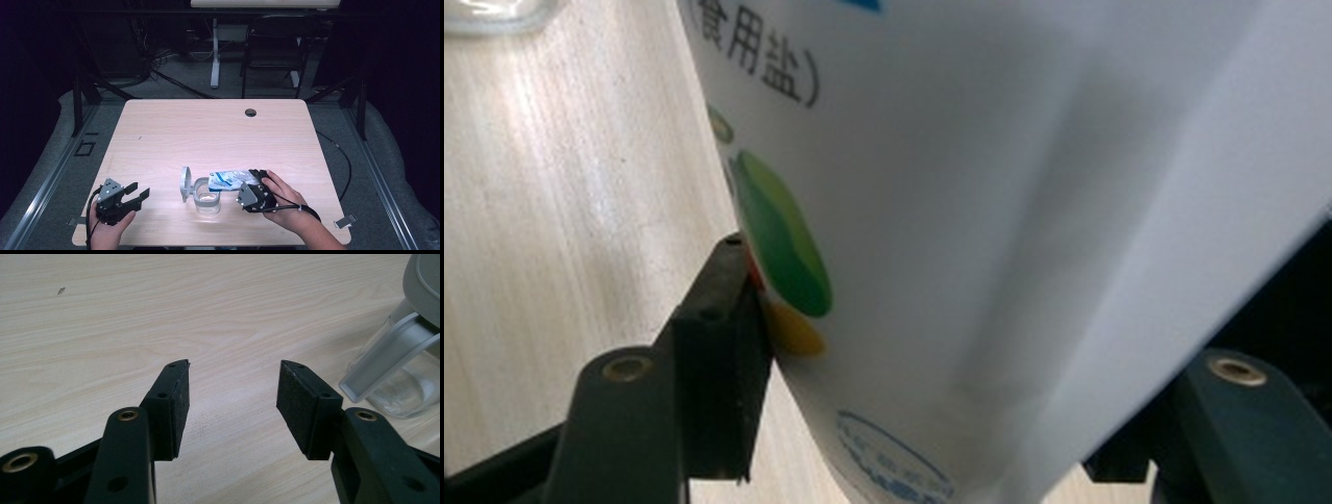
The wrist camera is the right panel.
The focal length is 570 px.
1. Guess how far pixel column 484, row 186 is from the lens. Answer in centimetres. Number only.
14.4
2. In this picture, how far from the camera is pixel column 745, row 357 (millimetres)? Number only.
76
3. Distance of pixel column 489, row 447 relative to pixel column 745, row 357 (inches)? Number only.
4.2
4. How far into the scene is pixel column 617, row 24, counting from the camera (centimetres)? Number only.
18.0
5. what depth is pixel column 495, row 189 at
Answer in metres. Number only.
0.145
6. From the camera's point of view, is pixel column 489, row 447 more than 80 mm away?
Yes
